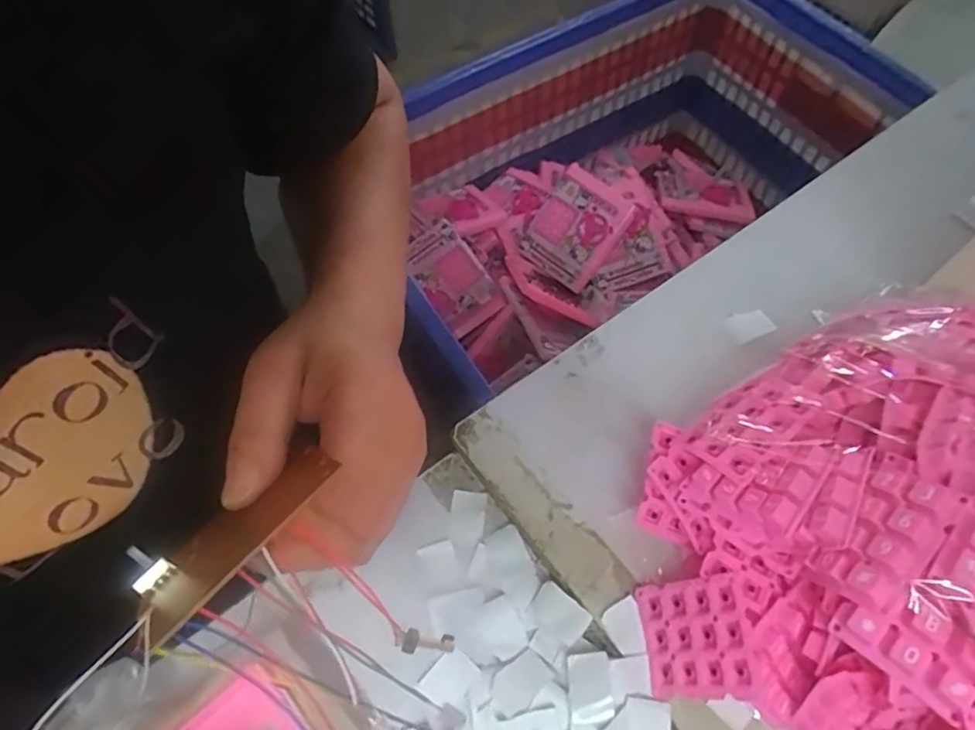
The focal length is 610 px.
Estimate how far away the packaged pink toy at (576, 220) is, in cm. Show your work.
Edge pixels: (606, 183), (545, 274)
Real size ~ 17.1 cm
Apparent size = sqrt((606 - 545)**2 + (274 - 183)**2) = 110 px
Distance from the camera = focal length * real size / apparent size = 610 * 17.1 / 110 = 94.8 cm
